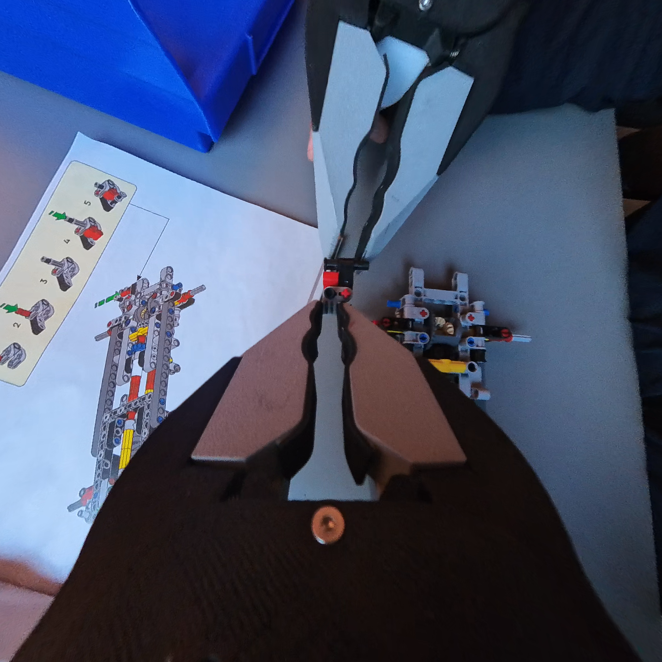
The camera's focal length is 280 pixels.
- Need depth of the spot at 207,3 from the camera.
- approx. 22.7 cm
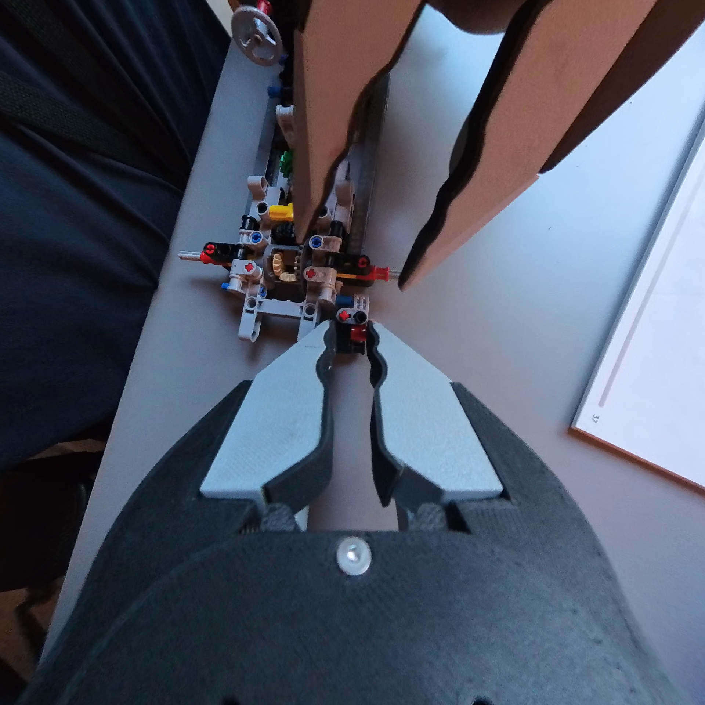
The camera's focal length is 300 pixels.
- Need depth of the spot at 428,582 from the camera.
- approx. 4.7 cm
